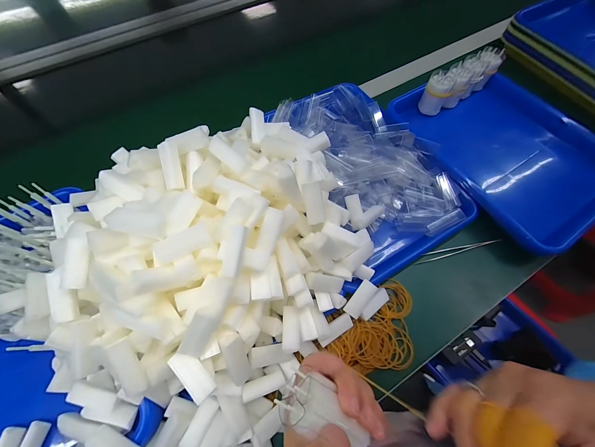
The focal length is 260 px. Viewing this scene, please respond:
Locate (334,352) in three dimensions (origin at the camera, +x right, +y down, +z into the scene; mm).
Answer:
(43, 151, 307)

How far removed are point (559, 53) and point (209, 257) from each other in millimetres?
824

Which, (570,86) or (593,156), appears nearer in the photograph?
(593,156)

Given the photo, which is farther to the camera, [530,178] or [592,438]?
[530,178]

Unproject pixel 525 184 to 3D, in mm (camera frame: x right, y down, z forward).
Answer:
(497, -84, 572)

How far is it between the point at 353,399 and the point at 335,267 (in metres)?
0.14

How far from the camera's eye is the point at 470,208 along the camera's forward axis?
39.0 cm

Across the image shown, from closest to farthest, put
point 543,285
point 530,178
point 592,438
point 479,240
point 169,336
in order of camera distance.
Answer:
point 592,438 < point 169,336 < point 479,240 < point 530,178 < point 543,285

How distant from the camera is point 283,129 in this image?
340 millimetres

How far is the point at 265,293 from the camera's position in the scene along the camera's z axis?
245mm

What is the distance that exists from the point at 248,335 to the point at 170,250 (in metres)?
0.11

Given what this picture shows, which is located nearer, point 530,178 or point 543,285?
point 530,178

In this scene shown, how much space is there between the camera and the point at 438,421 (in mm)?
193

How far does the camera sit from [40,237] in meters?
0.33

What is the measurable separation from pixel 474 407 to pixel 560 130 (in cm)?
54.1

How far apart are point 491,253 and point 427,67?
0.45 m

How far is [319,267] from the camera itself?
0.31 m

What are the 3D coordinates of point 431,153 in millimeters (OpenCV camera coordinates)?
(210, -110, 412)

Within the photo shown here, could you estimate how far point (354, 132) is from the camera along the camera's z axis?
0.42m

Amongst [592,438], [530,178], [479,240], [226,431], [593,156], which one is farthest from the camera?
[530,178]

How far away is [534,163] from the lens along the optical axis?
0.54 metres

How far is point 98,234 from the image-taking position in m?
0.22

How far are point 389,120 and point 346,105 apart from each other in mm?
83
